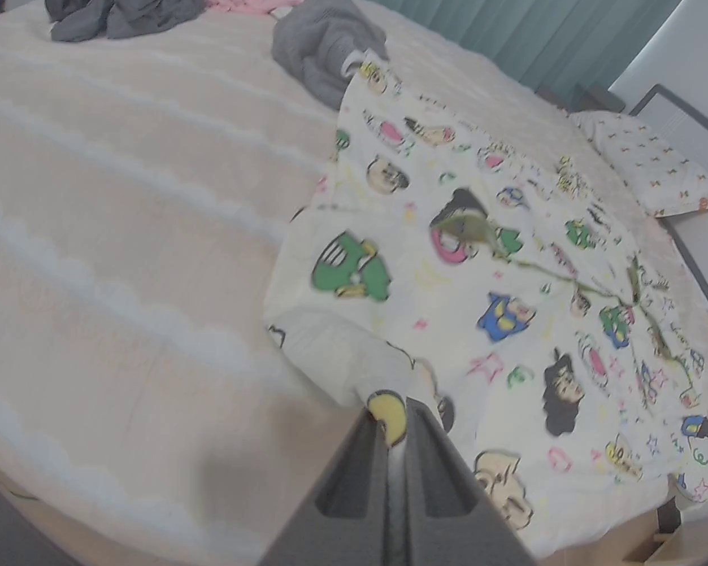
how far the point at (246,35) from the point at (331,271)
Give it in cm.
40.2 cm
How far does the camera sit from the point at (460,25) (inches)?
41.7 in
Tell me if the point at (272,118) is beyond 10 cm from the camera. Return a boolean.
True
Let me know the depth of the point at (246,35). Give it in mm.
320 mm
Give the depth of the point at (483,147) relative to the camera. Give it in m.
0.310 m
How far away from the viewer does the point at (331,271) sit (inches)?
6.2 in
